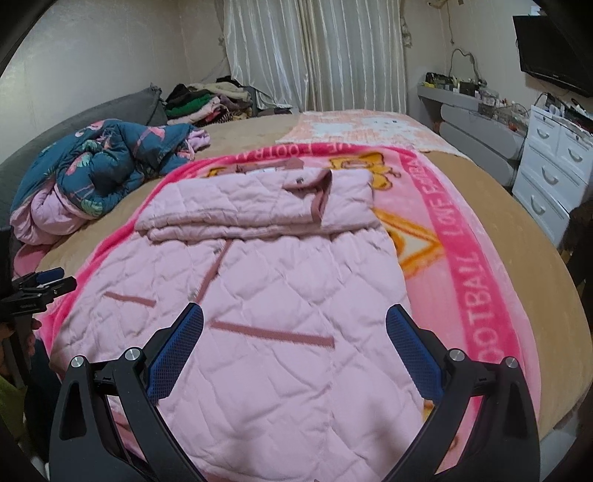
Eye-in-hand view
Q1. am i right that the peach blanket at (363, 126) is further from camera than pixel (175, 302)
A1. Yes.

Q2. please estimate depth for pixel (375, 207)
Tell me briefly.
A2. The depth at pixel (375, 207) is 44.5 cm.

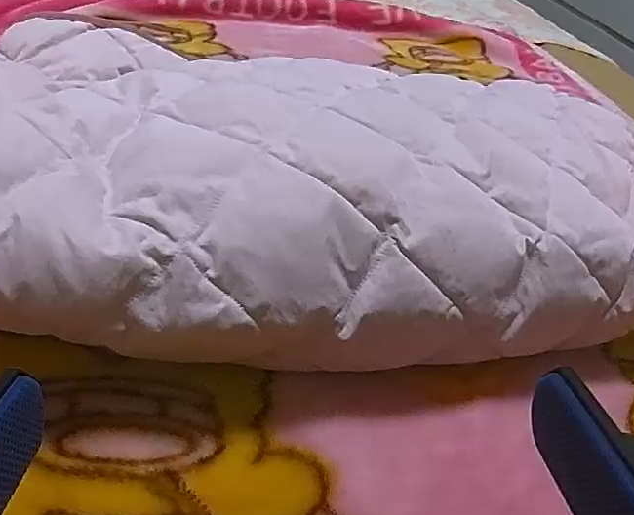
Q3. am i right that the pale pink quilted coat at (286, 216) is further from camera than pixel (146, 16)
A3. No.

Q4. please estimate depth for pixel (492, 292)
Tell me briefly.
A4. The depth at pixel (492, 292) is 31.0 cm.

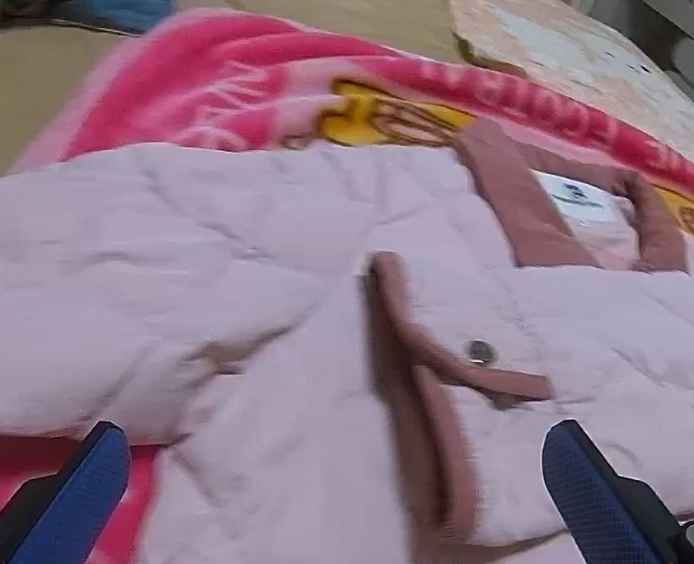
Q5. am i right that the bright pink blanket at (252, 70) is further from camera than the pale pink quilted jacket at (252, 293)
A5. Yes.

Q6. please estimate depth for the dusty-rose collar at (532, 210)
Tell me briefly.
A6. The depth at the dusty-rose collar at (532, 210) is 35.4 cm.

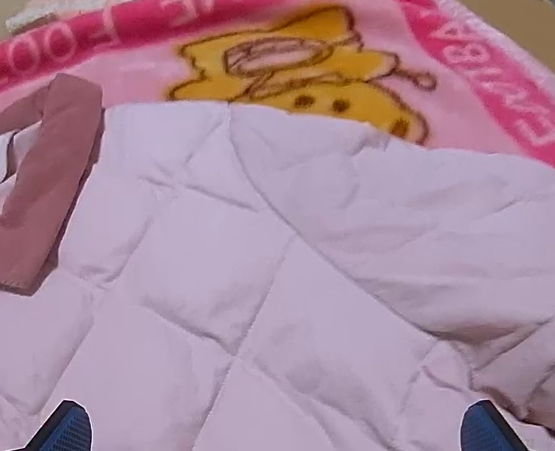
Q7. am i right that the bright pink cartoon blanket at (480, 56) is further from camera than pixel (77, 303)
A7. Yes.

Q8. please estimate depth for the pale pink quilted jacket at (243, 331)
Answer in a sentence.
A8. The depth at the pale pink quilted jacket at (243, 331) is 18.8 cm.

